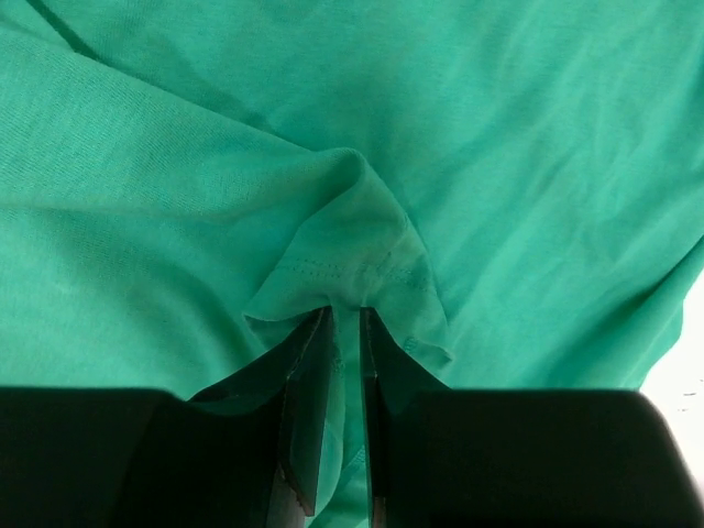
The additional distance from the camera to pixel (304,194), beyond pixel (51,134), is four centimetres.
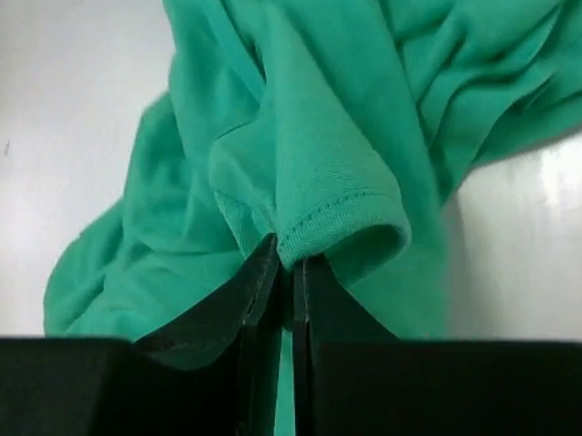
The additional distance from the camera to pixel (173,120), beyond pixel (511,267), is four centimetres.
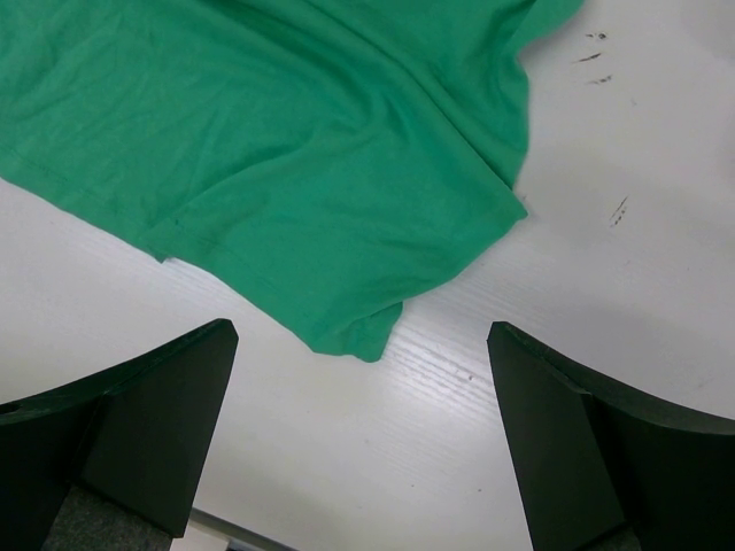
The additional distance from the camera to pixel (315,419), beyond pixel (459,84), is seven centimetres.
